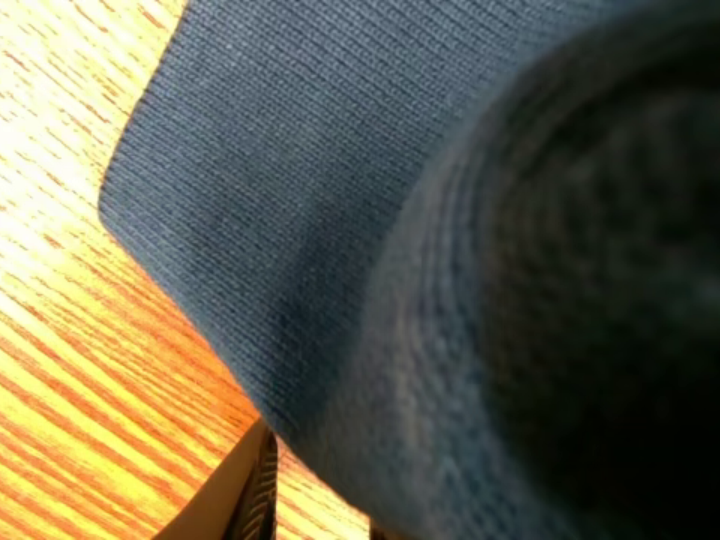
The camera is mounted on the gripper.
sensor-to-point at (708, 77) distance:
6.4 cm
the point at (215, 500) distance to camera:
6.2 cm
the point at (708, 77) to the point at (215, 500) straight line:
8.4 cm
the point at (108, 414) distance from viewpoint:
9.1 cm
